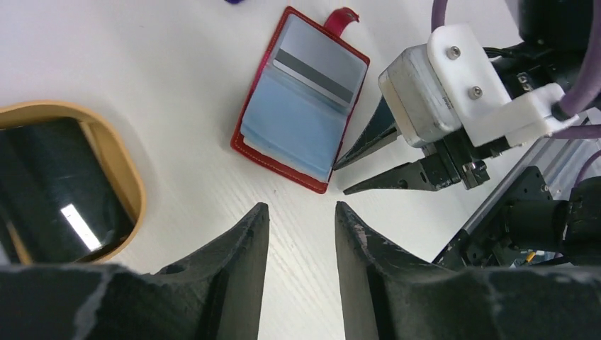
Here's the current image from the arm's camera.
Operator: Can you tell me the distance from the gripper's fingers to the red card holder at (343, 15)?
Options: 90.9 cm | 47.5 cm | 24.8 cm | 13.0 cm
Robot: 24.8 cm
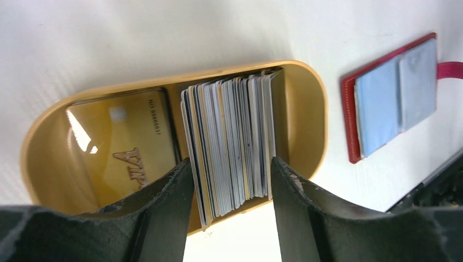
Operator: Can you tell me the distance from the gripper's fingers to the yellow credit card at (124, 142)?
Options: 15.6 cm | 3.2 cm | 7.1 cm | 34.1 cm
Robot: 7.1 cm
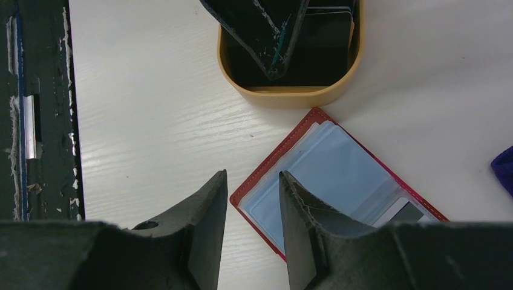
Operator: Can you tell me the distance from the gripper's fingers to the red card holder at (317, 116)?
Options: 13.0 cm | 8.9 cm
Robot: 8.9 cm
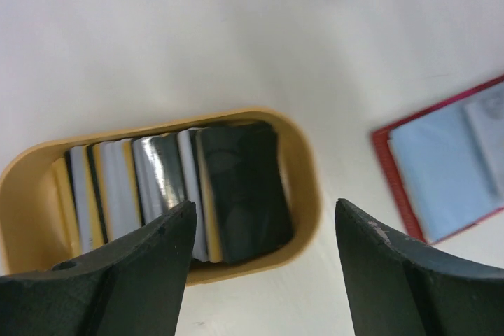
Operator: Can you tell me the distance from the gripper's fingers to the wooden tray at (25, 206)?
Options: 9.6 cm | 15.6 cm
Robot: 15.6 cm
